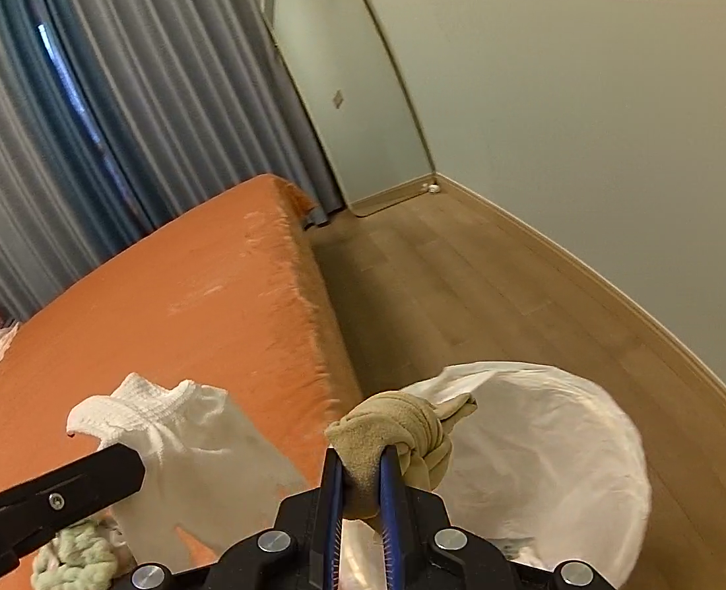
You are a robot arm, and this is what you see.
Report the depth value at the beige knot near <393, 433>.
Somewhere near 0.116m.
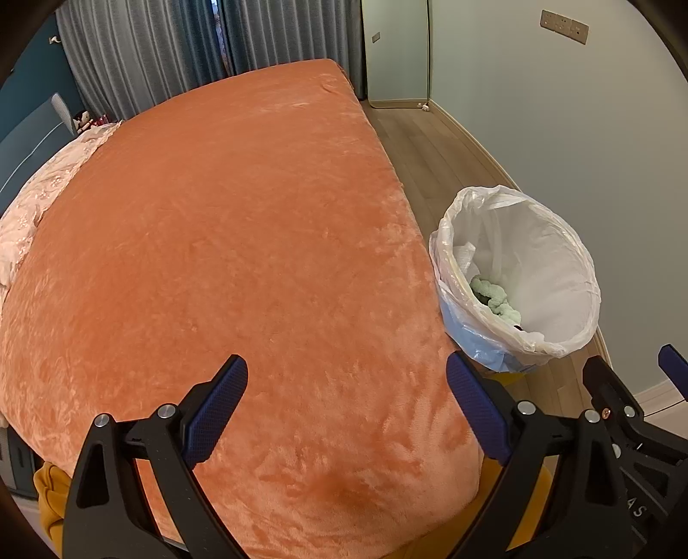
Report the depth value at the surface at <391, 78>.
Somewhere near 1.543m.
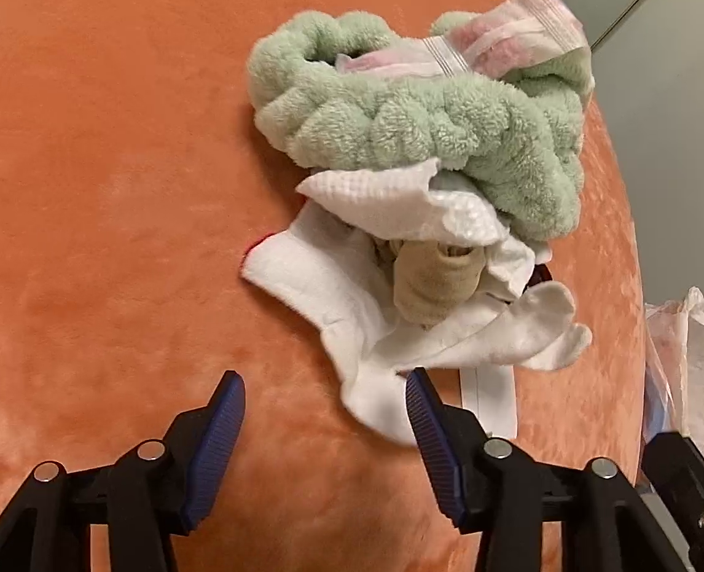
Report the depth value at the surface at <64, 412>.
Somewhere near 0.108m.
